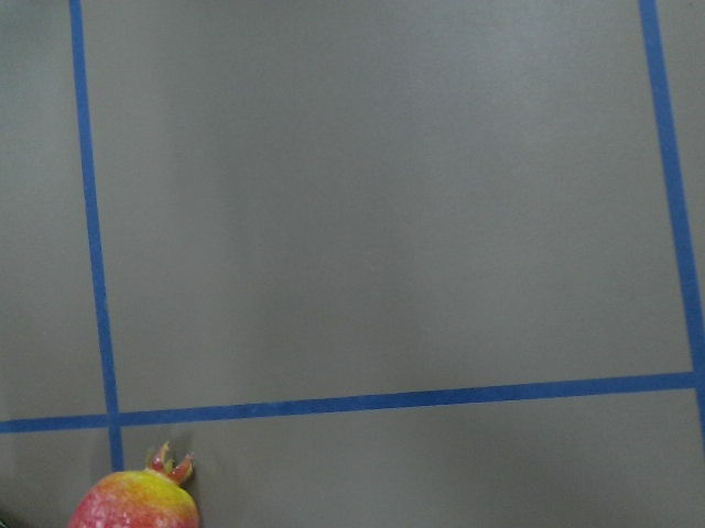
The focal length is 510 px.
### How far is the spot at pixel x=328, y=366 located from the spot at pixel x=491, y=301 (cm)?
approx. 11.7 centimetres

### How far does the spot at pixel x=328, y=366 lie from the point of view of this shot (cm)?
approx. 34.6 centimetres

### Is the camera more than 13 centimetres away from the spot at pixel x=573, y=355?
yes

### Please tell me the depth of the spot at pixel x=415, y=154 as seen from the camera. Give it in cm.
approx. 33.9 centimetres

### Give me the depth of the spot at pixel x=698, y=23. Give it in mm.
approx. 312 millimetres

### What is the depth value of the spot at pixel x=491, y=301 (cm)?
approx. 32.8 centimetres

